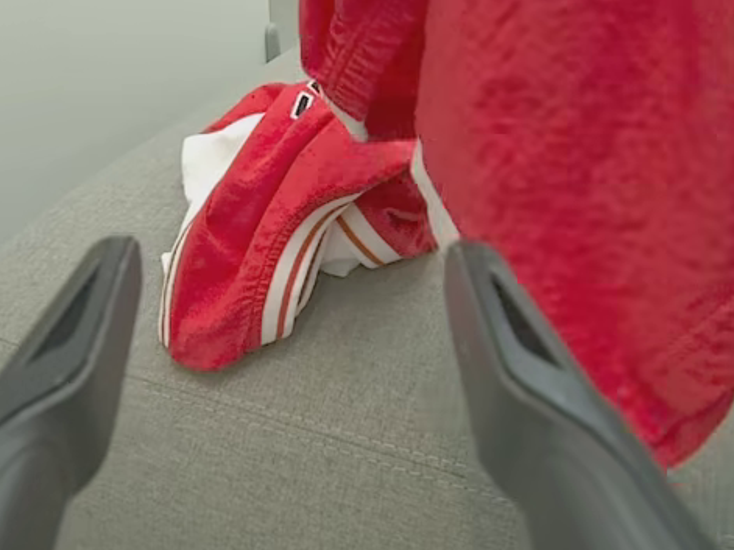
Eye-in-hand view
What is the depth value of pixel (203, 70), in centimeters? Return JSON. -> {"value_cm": 114.9}
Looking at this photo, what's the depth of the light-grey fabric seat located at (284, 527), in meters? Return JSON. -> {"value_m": 0.358}
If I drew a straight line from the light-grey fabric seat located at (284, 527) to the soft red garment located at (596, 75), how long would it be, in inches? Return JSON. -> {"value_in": 9.7}
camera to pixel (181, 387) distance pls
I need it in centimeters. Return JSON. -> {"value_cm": 37.9}
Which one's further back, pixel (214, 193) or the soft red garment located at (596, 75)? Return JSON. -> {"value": "pixel (214, 193)"}
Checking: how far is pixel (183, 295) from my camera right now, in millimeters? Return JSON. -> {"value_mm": 367}
